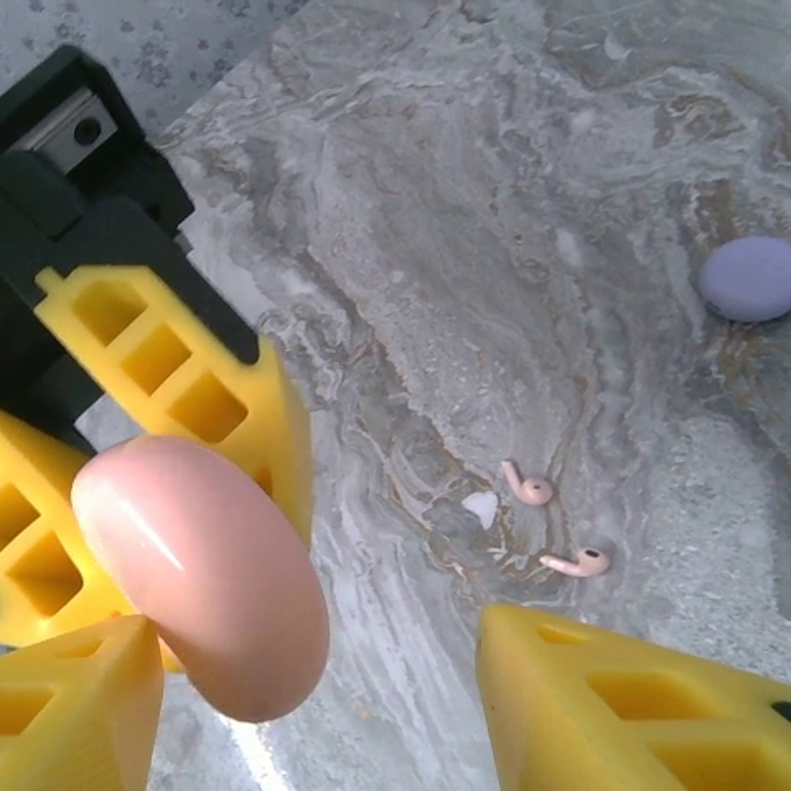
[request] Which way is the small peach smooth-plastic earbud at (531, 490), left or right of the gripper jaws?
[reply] Right.
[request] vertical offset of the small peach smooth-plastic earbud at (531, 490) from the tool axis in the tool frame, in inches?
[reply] Down: 4.7 in.
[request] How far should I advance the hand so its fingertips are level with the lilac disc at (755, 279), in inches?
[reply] 10.2 in.
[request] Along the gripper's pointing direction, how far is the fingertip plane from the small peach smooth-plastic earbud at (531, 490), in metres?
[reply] 0.219 m.
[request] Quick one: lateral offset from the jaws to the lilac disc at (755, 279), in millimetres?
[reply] Right: 234 mm.
